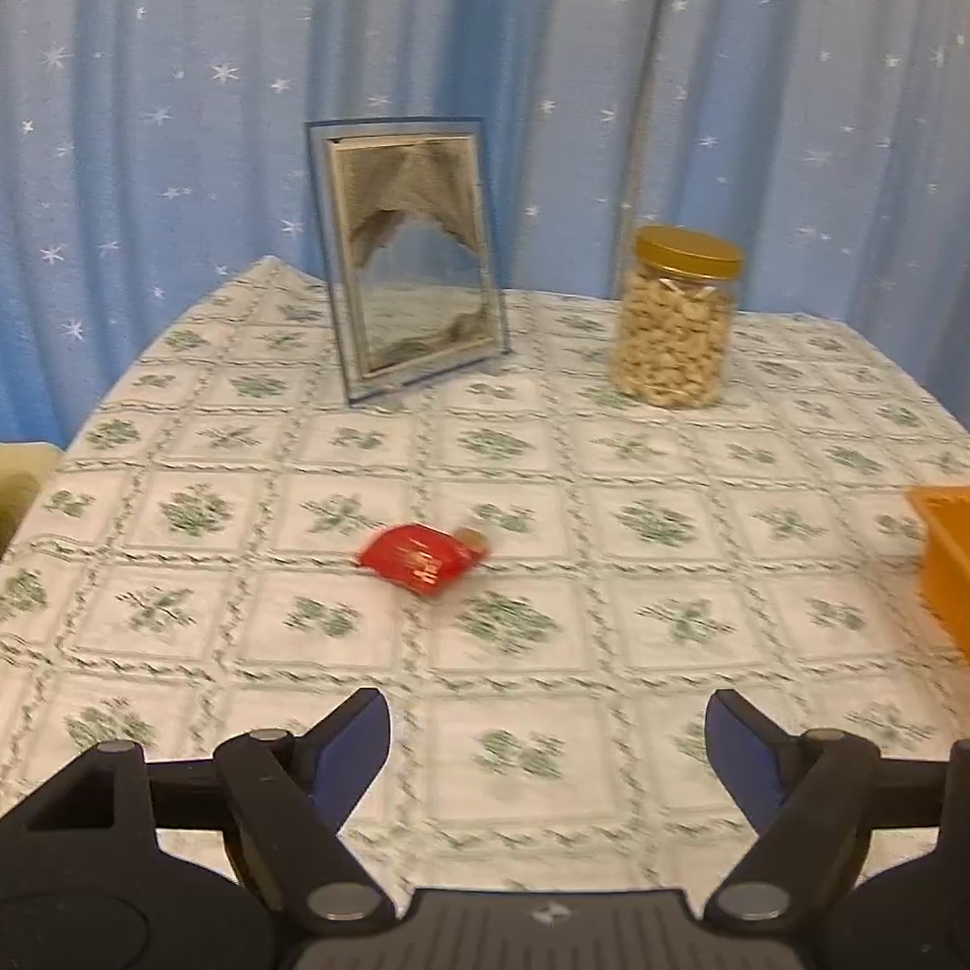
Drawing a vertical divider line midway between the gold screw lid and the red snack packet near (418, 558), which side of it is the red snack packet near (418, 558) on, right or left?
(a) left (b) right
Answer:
(a) left
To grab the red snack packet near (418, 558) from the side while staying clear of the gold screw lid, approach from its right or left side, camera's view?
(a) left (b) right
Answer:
(a) left
